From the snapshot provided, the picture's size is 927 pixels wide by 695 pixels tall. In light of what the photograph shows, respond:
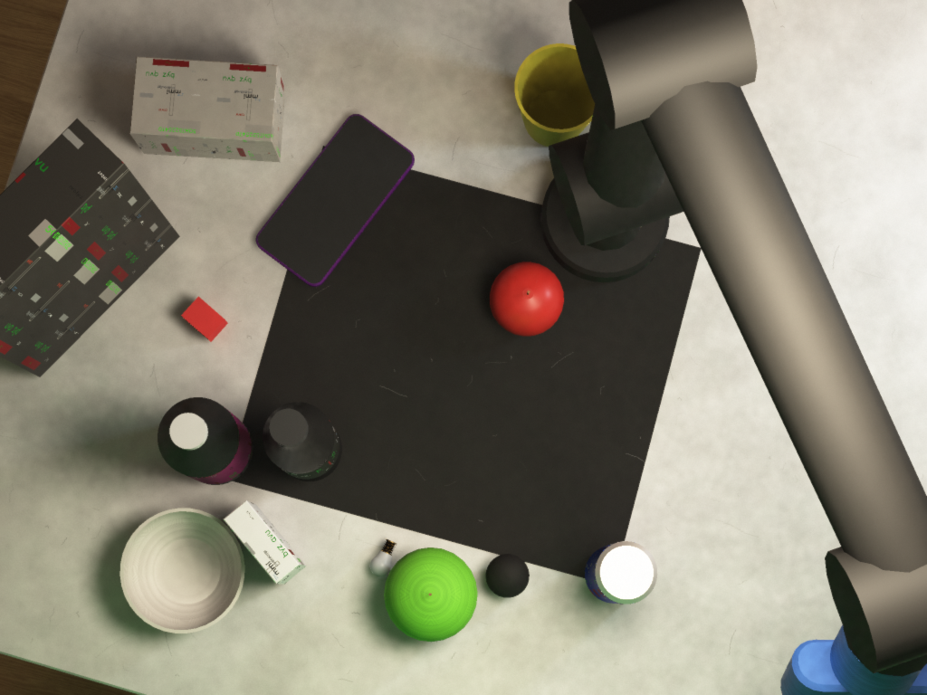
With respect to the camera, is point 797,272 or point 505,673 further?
point 505,673

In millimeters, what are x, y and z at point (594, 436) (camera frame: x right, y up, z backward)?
(121, -83, -1734)

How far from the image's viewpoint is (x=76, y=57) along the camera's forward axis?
1.779 m

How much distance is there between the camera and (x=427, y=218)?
1.760 meters

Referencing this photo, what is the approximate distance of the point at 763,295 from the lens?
1.239 metres

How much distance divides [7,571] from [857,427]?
2.739ft

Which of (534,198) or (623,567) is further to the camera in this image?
(534,198)

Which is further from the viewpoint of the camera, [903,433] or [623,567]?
[903,433]

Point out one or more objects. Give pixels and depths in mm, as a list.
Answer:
- block (205, 318): 1722 mm
- can (621, 573): 1585 mm

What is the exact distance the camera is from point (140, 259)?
1.707m

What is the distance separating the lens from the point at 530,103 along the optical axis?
69.75 inches

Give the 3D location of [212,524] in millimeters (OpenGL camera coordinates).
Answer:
(-228, -161, -1697)

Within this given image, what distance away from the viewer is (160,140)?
5.605 feet

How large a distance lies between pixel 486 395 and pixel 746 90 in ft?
1.255

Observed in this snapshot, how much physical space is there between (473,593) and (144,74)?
1.816 feet

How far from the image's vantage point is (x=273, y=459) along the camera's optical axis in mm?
1585

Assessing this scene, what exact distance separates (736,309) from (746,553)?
516 millimetres

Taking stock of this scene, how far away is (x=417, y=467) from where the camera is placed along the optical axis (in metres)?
1.729
